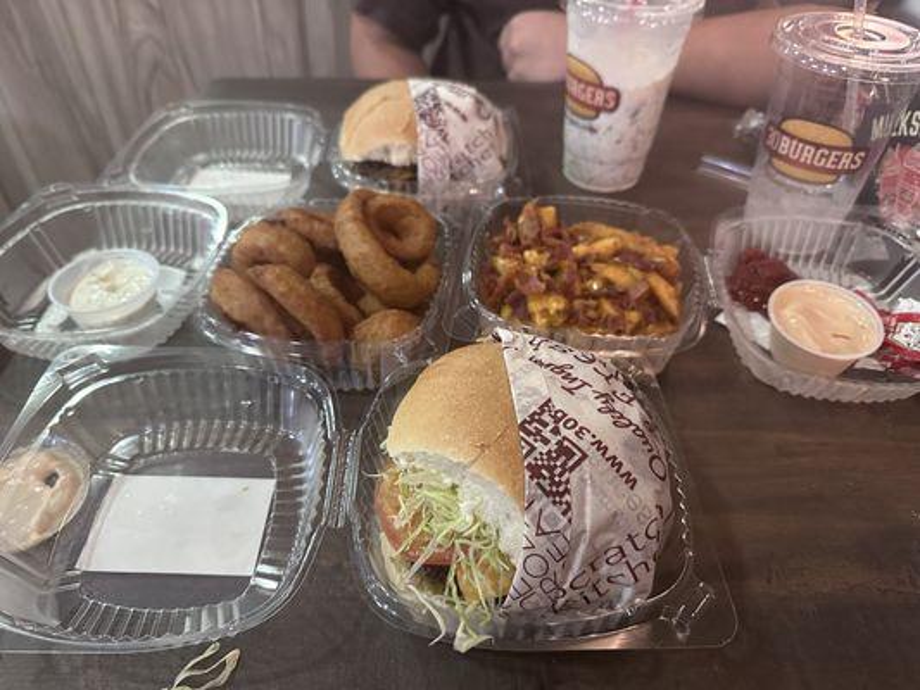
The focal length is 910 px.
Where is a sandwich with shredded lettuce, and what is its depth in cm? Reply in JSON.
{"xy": [454, 492], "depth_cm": 36.3}
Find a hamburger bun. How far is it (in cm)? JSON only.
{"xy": [468, 435], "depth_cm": 35.4}
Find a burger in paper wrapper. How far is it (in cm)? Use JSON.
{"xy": [522, 487], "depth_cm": 34.5}
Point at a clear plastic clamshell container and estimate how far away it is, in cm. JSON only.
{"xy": [611, 628], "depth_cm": 35.7}
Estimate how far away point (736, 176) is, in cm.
63.3
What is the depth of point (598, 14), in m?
0.533
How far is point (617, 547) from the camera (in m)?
0.348
